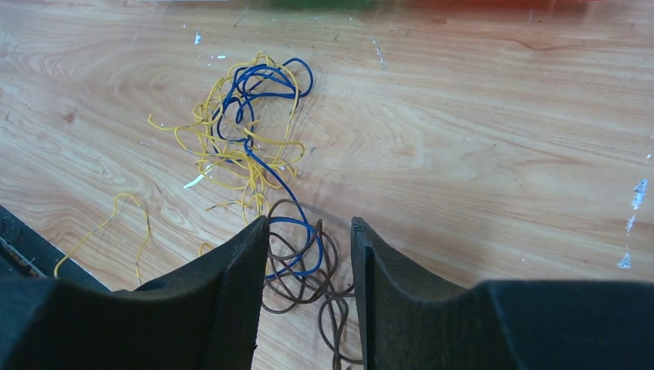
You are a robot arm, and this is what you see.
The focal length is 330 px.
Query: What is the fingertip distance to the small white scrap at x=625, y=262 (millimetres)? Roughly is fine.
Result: 141 millimetres.
